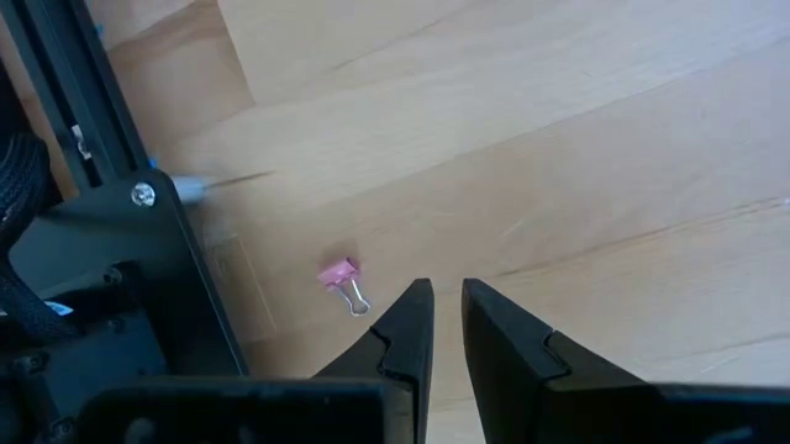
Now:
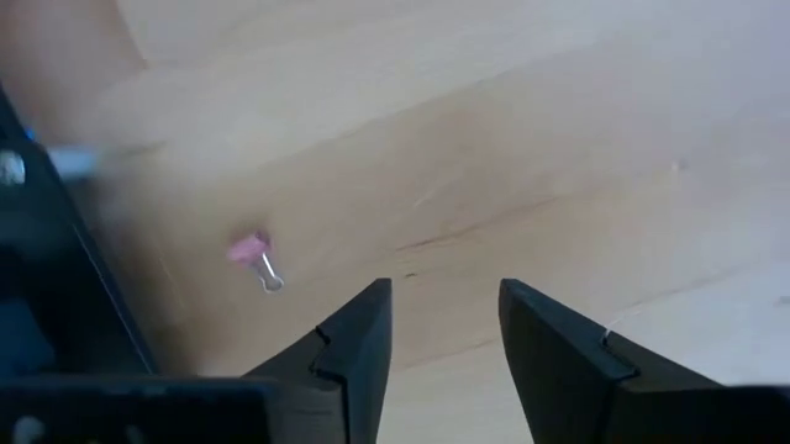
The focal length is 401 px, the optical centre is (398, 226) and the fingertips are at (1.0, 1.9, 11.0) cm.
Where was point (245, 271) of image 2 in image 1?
[334, 294]
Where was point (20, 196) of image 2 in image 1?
[147, 218]
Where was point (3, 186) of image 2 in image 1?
[134, 208]
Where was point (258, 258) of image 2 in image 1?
[347, 282]
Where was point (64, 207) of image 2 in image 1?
[183, 229]
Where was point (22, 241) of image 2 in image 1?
[145, 257]
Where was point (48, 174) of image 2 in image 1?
[171, 198]
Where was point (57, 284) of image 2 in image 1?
[171, 298]
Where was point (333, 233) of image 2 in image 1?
[421, 263]
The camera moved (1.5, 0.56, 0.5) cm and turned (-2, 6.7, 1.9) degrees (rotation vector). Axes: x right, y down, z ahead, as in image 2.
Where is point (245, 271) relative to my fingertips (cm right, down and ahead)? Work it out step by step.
Same point in image 1: (334, 294)
Lens distortion: small
With the camera's turn undone = (334, 294) rotated by (2, -6.7, -1.9) degrees = (287, 284)
Shift in x = 287 - 245 = 42 px
Pixels from centre = 287 - 398 = -111 px
Depth = (focal length * move right - pixels from centre * move ahead) / shift = (401 * 1.5 - (-111) * 0.5) / 42 = (601.5 - (-55.5)) / 42 = 657 / 42 = 15.6 cm
Right of the camera = (x - centre x) * depth / focal length = (245 - 398) * 15.6 / 401 = -6.0 cm
Down from the camera = (y - centre y) * depth / focal length = (271 - 226) * 15.6 / 401 = 1.8 cm
Offset = (right, down, depth) - fingertips = (-6.0, 1.8, 15.6) - (1.0, 1.9, 11.0) = (-7.0, -0.1, 4.6) cm
Would closing now pinch that exact spot? no
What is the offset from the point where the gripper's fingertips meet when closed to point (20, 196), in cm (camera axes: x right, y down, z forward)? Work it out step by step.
Same point in image 1: (147, 218)
Lens distortion: small
With the camera's turn undone = (147, 218) rotated by (2, -6.7, -1.9) degrees = (76, 213)
Shift in x = 76 - 20 = 56 px
Pixels from centre = 76 - 398 = -322 px
Depth = (focal length * move right - pixels from centre * move ahead) / shift = (401 * 1.5 - (-322) * 0.5) / 56 = (601.5 - (-161)) / 56 = 762.5 / 56 = 13.6 cm
Right of the camera: about -13.0 cm
Down from the camera: about -1.0 cm
Offset = (right, down, depth) - fingertips = (-13.0, -1.0, 13.6) - (1.0, 1.9, 11.0) = (-14.0, -2.9, 2.6) cm
Would closing now pinch that exact spot? no
